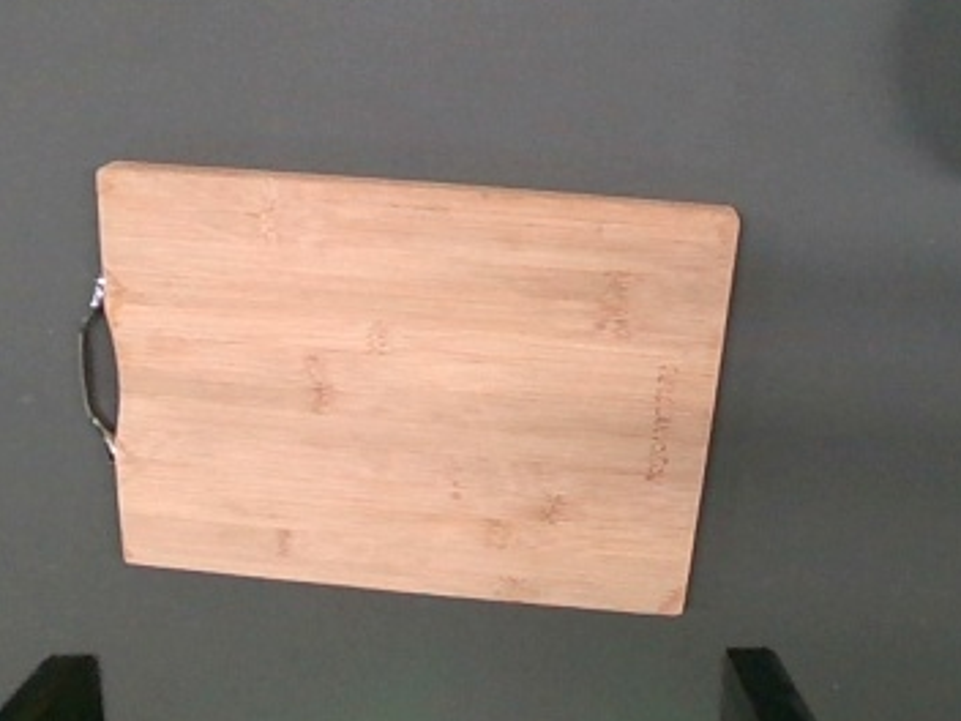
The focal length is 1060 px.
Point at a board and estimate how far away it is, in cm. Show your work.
Location: (424, 389)
Opposite edges: (120, 365), (710, 412)
Apparent size = √((710 − 120)² + (412 − 365)²) = 592 px
True size ≈ 32.2 cm
Distance from the camera = focal length × true size / apparent size = 1060 × 32.2 / 592 = 57.7 cm
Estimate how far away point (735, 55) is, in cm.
51.5
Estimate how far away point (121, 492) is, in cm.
60.9
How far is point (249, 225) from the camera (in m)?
0.549
